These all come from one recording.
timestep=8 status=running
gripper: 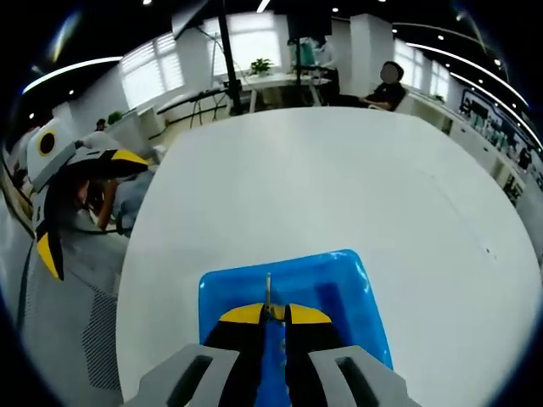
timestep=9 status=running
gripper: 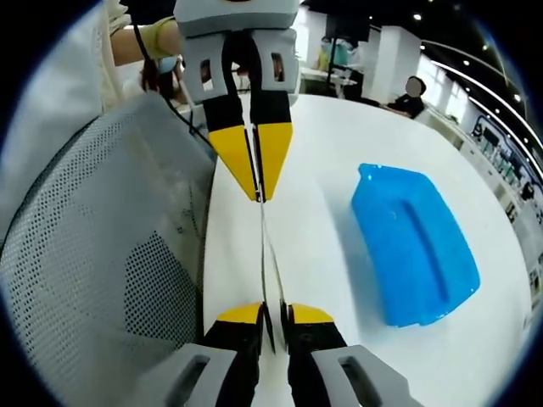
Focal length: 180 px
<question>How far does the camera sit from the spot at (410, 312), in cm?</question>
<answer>9.0</answer>
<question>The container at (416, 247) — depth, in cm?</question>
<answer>16.5</answer>
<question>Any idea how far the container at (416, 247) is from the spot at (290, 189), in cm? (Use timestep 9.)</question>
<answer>17.6</answer>
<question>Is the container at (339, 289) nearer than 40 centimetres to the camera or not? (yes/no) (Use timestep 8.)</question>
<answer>Yes</answer>
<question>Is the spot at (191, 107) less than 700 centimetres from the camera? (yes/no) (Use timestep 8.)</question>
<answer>Yes</answer>
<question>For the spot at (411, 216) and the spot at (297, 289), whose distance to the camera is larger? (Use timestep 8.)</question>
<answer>spot at (411, 216)</answer>
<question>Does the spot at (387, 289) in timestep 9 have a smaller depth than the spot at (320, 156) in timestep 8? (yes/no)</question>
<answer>Yes</answer>
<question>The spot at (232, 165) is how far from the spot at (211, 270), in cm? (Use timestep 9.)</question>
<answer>9.9</answer>
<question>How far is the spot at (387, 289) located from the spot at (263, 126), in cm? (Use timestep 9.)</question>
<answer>16.0</answer>
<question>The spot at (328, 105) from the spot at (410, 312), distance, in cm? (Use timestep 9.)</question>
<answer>60.9</answer>
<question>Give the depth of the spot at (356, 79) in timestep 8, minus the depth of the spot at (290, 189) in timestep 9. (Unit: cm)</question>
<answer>240.4</answer>
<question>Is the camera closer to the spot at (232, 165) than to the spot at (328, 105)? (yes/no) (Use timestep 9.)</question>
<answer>Yes</answer>
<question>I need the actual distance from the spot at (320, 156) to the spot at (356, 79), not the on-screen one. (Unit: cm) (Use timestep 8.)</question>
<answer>399.7</answer>
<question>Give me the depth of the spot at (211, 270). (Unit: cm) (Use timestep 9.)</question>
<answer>14.8</answer>
